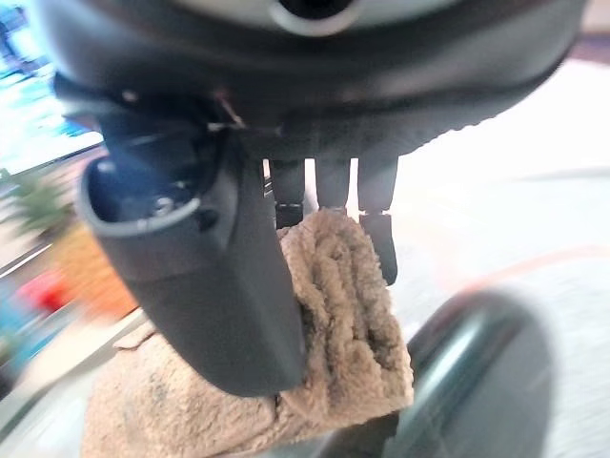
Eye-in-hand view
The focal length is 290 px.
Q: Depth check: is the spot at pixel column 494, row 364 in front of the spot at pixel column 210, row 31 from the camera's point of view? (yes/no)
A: No.
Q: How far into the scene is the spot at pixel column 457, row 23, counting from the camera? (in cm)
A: The depth of the spot at pixel column 457, row 23 is 4.1 cm.
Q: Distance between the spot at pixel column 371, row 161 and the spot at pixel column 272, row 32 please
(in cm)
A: The spot at pixel column 371, row 161 and the spot at pixel column 272, row 32 sit about 6.2 cm from each other.
